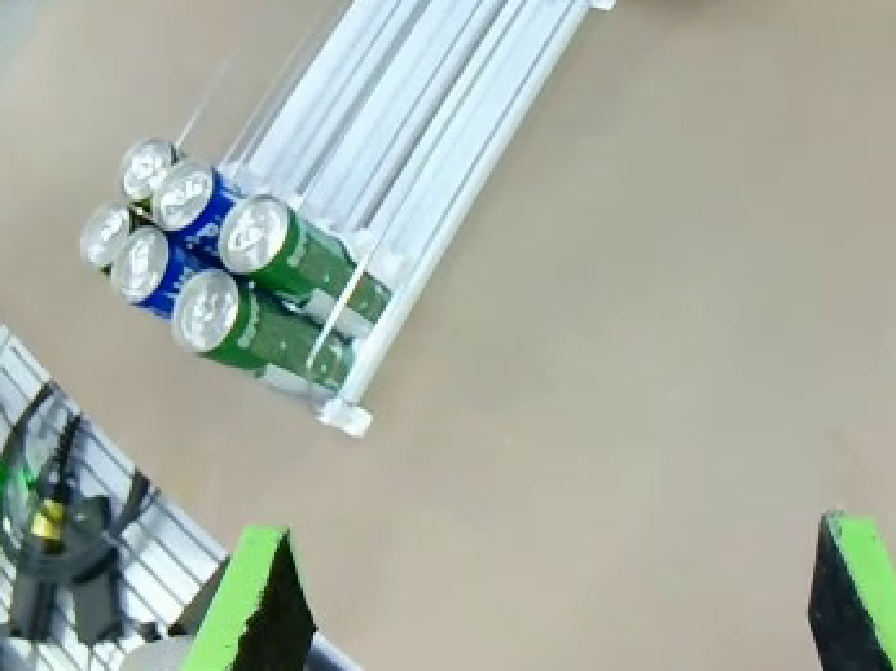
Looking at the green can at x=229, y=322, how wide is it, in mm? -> 45 mm
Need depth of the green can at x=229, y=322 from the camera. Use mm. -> 525 mm
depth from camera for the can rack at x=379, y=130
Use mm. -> 716 mm
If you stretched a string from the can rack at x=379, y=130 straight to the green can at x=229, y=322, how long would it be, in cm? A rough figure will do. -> 24 cm
